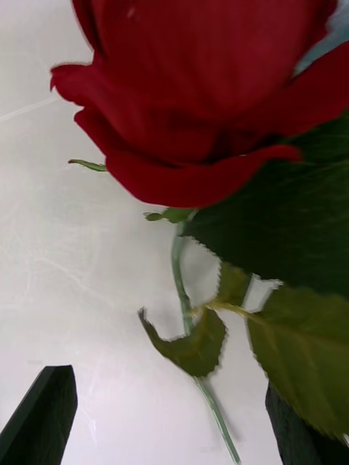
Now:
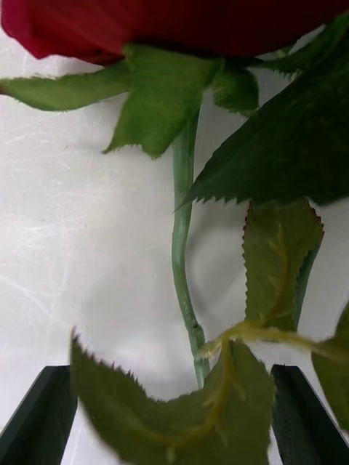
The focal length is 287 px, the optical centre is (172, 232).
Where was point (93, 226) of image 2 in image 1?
[116, 229]
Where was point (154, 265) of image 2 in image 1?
[157, 256]
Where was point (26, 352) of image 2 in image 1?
[63, 310]
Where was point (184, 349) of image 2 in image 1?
[174, 309]
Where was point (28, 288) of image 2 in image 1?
[67, 268]
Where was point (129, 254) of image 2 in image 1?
[140, 248]
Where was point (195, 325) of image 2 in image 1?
[184, 295]
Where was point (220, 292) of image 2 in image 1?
[201, 274]
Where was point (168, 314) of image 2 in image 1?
[165, 287]
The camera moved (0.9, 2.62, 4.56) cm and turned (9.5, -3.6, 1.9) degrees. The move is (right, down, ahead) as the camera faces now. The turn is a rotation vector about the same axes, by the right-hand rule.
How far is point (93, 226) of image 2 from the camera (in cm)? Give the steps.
In image 1: (116, 229)
Lens distortion: small
Without the rotation = (116, 229) rotated by (-9.5, 3.6, -1.9) degrees = (135, 278)
Parallax in y = 278 - 226 = 52 px
Pixels from centre = 278 - 232 = 46 px
Depth = (focal length * move down - pixels from centre * move ahead) / parallax = (287 * 2.62 - 46 * 4.56) / 52 = (751.94 - 209.76) / 52 = 542.18 / 52 = 10.4 cm
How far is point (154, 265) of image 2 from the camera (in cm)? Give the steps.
In image 1: (157, 256)
Lens distortion: small
Without the rotation = (157, 256) rotated by (-9.5, 3.6, -1.9) degrees = (177, 305)
Parallax in y = 305 - 265 = 40 px
Pixels from centre = 305 - 232 = 73 px
Depth = (focal length * move down - pixels from centre * move ahead) / parallax = (287 * 2.62 - 73 * 4.56) / 40 = (751.94 - 332.88) / 40 = 419.06 / 40 = 10.5 cm
